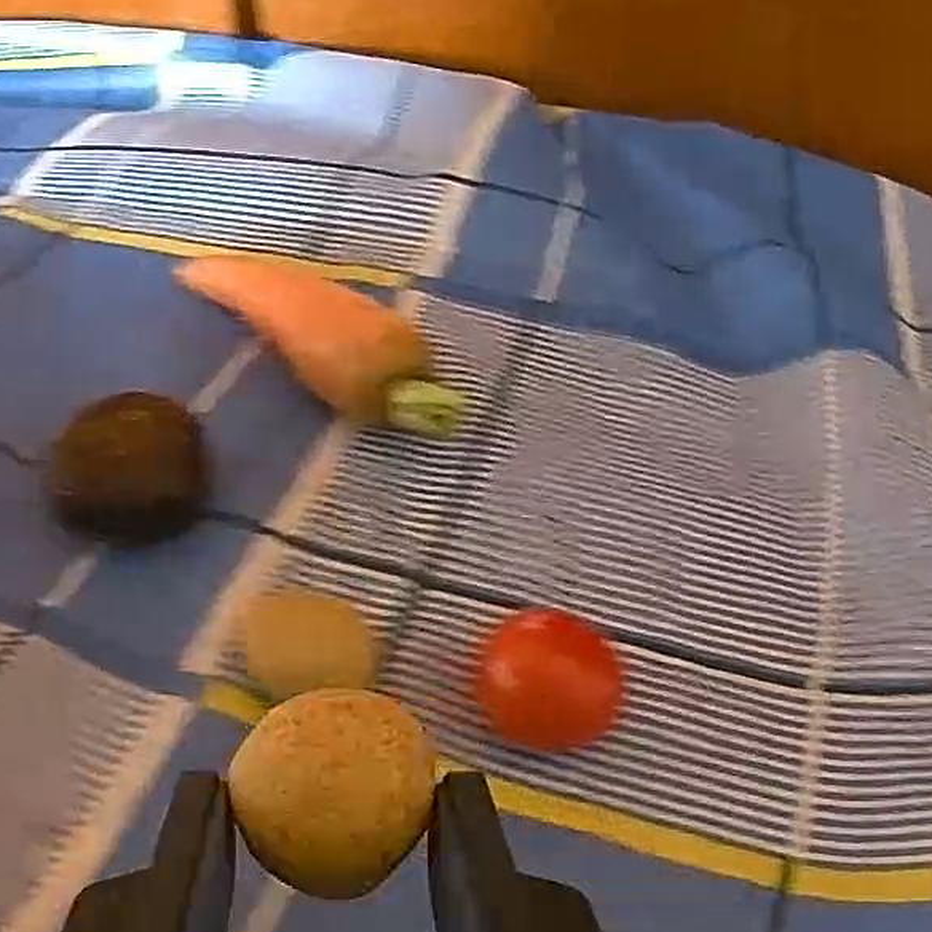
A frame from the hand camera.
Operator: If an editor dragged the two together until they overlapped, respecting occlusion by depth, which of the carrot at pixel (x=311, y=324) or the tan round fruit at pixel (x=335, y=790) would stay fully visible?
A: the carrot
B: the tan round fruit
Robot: B
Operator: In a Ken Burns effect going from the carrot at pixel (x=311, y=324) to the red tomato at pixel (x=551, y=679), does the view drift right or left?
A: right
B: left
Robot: A
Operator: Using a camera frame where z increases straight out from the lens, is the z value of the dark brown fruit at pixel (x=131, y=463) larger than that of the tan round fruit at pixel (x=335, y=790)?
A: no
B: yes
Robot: B
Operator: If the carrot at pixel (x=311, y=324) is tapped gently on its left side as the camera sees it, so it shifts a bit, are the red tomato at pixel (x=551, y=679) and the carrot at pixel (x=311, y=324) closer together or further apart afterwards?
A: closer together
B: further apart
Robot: A
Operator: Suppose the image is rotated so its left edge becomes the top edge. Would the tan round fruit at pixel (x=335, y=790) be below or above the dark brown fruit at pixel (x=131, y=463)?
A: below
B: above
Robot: A
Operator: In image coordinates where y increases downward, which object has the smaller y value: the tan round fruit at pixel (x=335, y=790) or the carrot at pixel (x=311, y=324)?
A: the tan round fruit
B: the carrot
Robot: B
